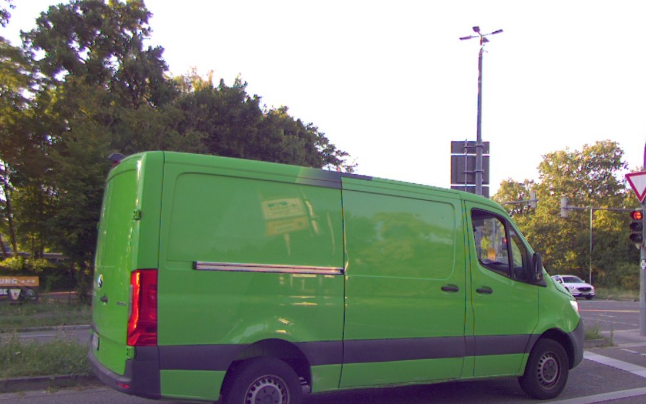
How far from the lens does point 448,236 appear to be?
6.08m

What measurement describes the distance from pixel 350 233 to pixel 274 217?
2.59ft

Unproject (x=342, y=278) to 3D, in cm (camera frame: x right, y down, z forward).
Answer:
(18, 68, 532)

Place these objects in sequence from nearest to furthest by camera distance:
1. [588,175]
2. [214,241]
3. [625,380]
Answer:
[214,241] < [625,380] < [588,175]

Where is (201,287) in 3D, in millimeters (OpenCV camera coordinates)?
(-974, 659, 4598)

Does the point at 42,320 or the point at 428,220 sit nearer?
the point at 428,220

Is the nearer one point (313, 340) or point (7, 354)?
point (313, 340)

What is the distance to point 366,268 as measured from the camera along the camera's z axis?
5.46m

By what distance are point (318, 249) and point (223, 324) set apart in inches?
43.5

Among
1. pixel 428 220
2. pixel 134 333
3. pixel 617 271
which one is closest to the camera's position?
pixel 134 333

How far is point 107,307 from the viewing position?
4.59 metres

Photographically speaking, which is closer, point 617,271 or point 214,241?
point 214,241

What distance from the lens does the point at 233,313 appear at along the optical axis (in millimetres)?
4699

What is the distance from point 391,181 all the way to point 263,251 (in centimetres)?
157

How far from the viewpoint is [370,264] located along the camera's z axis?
5.48 meters

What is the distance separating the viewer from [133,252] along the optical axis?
442 centimetres

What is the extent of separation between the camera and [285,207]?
514cm

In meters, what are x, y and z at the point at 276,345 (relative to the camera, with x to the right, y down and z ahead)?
(-0.42, 1.25, 5.13)

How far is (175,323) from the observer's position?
4.45m

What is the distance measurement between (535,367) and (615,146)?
8225cm

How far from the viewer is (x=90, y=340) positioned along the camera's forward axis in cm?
530

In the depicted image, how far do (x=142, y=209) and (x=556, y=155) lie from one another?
80.8 m

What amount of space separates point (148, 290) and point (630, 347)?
983 cm
